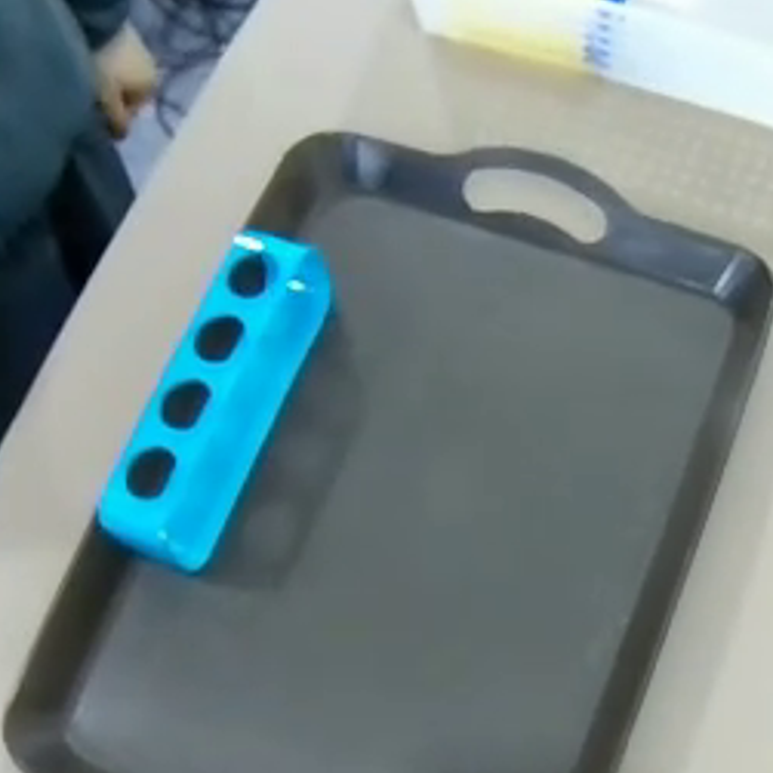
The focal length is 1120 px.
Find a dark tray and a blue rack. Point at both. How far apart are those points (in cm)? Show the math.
Dark tray: pixel (398, 672), depth ≈ 53.8 cm
Blue rack: pixel (180, 478), depth ≈ 51.4 cm
Offset in the image plane ≈ 13.8 cm
Depth offset = 53.8 − 51.4 = 2.4 cm
Straight-line distance = √(offset in the image plane² + depth offset²) = √(13.8² + 2.4²) = 14.0 cm
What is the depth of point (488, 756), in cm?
52.3
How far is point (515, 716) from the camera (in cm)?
52.8
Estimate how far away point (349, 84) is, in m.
0.659
